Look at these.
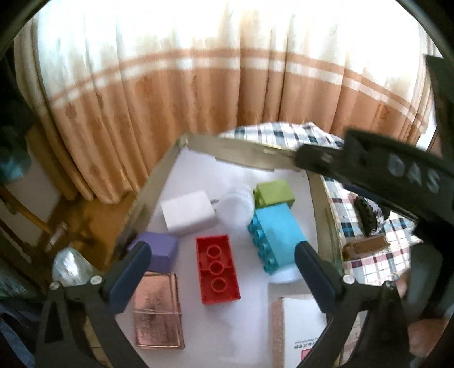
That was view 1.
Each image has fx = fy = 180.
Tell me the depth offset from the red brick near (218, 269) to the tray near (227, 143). The tray near (227, 143) is 10.0 centimeters farther back.
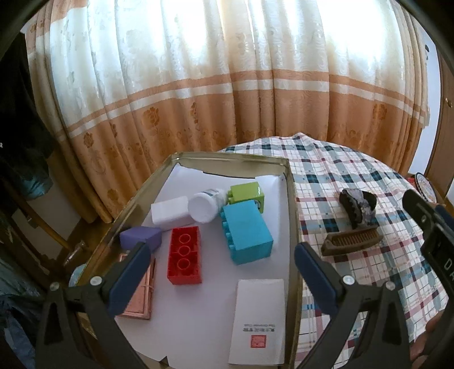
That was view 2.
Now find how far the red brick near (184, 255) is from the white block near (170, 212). Roughly 6.8 centimeters.
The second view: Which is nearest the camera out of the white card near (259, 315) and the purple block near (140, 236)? The white card.
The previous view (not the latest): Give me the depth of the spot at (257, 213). 16.9 centimeters or so.
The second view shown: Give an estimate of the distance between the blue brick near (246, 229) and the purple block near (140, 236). It's about 11.3 centimeters.
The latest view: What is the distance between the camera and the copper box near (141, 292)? Around 13.4 centimeters.
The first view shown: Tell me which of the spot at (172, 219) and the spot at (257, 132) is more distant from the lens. The spot at (257, 132) lies farther out.
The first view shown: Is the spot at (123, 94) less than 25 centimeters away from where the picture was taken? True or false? False.
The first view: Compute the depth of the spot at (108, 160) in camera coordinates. The spot at (108, 160) sits about 73.5 centimeters away.
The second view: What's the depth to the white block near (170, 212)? Its depth is about 21.1 centimeters.
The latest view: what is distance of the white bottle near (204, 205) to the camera Somewhere near 18.8 centimeters.
